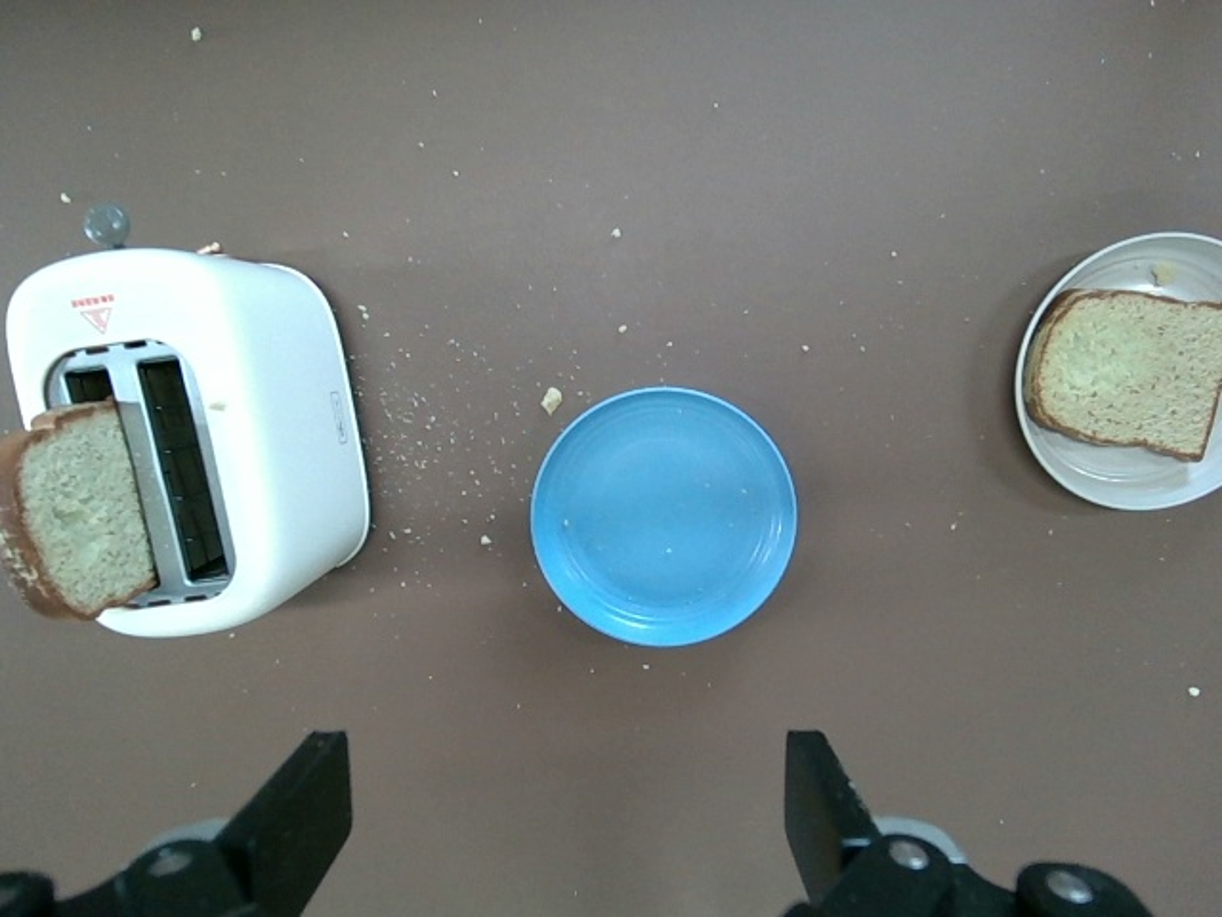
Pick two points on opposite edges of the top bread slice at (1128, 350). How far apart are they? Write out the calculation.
Physical span ≈ 10.8 cm
Opposite edges: (1110, 444), (1140, 292)
Span in the image = √((1140 − 1110)² + (444 − 292)²) = 155 px
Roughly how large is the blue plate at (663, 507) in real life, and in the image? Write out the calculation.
Physical span ≈ 19.6 cm
Opposite edges: (531, 516), (795, 516)
Span in the image = 795 − 531 = 264 px
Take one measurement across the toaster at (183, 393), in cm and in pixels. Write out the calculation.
Physical span ≈ 21.5 cm
Opposite edges: (155, 248), (230, 627)
Span in the image = √((230 − 155)² + (627 − 248)²) = 386 px
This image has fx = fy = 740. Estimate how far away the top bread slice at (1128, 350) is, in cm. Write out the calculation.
Depth = focal length × physical span / span in the image = 740 × 10.8 / 155 = 51.6 cm
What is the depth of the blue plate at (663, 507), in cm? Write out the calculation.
Depth = focal length × physical span / span in the image = 740 × 19.6 / 264 = 54.9 cm
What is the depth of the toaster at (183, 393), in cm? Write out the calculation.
Depth = focal length × physical span / span in the image = 740 × 21.5 / 386 = 41.2 cm
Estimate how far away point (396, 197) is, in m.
0.54
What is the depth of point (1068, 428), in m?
0.54
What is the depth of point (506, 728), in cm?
60.6
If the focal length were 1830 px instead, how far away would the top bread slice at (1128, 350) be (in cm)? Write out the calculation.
Depth = focal length × physical span / span in the image = 1830 × 10.8 / 155 = 127.5 cm
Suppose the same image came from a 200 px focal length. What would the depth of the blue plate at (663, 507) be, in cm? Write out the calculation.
Depth = focal length × physical span / span in the image = 200 × 19.6 / 264 = 14.8 cm
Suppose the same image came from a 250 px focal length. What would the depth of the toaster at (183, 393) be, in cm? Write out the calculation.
Depth = focal length × physical span / span in the image = 250 × 21.5 / 386 = 13.9 cm
